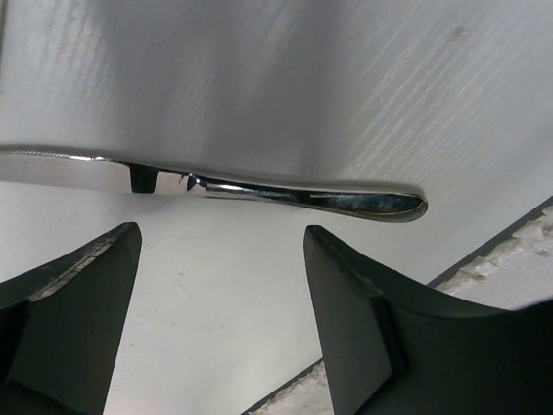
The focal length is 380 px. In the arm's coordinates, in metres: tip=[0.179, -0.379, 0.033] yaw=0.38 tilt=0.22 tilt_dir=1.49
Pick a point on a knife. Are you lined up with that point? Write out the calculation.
Knife: at (40, 167)
Where the gripper would land: (220, 212)
Offset right in the image: about -0.064 m
Offset up in the image: about 0.027 m
Image right, in the arm's axes = (cos(yaw), sin(yaw)) = (cos(0.38), sin(0.38)) = (0.929, 0.371)
Image up, in the arm's axes = (-sin(yaw), cos(yaw)) = (-0.371, 0.929)
Move = offset right * image right + offset up * image up = -0.064 * (0.929, 0.371) + 0.027 * (-0.371, 0.929) = (-0.069, 0.001) m
Target = tip + move = (0.179, -0.379) + (-0.069, 0.001) = (0.110, -0.378) m
Distance to move = sqrt((-0.069)^2 + 0.001^2) = 0.069 m
Lined up (within 0.02 m)? 0.069 >= 0.02, so no
